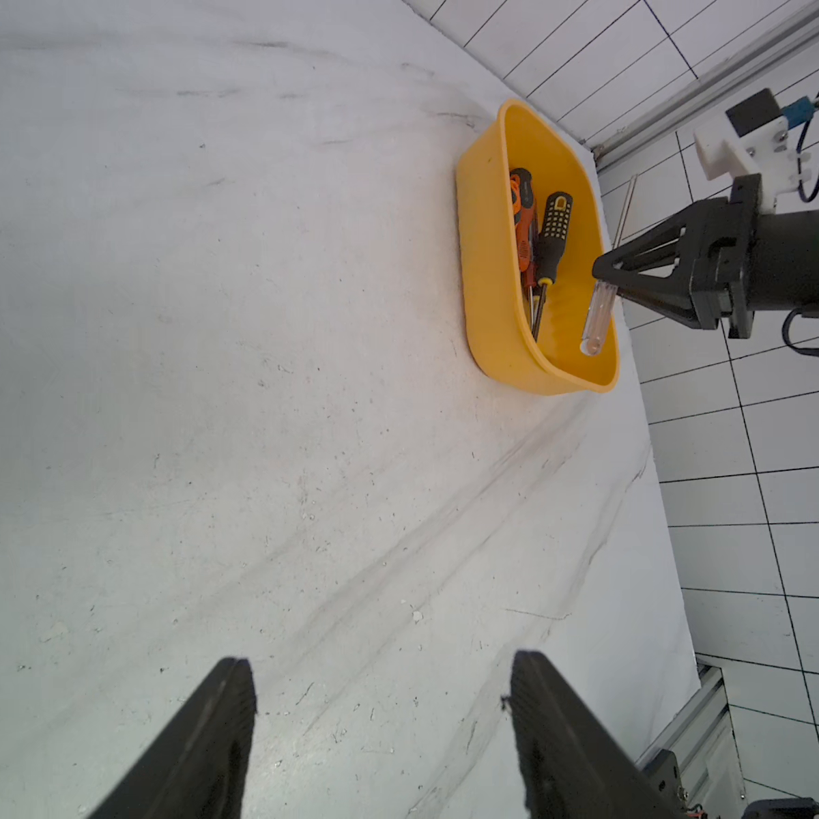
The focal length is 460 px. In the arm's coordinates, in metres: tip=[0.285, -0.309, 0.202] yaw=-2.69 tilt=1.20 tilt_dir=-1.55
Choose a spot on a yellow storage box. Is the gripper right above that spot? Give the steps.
Yellow storage box: at (545, 368)
Where the gripper would land: (71, 690)
Error right in the picture ≈ 0.272 m
Error up in the picture ≈ 0.233 m
Picture right, in the arm's axes = (cos(yaw), sin(yaw)) = (cos(-2.69), sin(-2.69)) = (-0.900, -0.436)
Picture up, in the arm's axes = (-sin(yaw), cos(yaw)) = (0.436, -0.900)
Move = error right * picture right + error up * picture up = 0.272 * (-0.900, -0.436) + 0.233 * (0.436, -0.900) = (-0.143, -0.328) m
New position = tip + move = (0.285, -0.309) + (-0.143, -0.328) = (0.142, -0.637) m
Distance to move = sqrt((-0.143)^2 + (-0.328)^2) = 0.358 m
Lined up (within 0.02 m)? 0.358 >= 0.02, so no
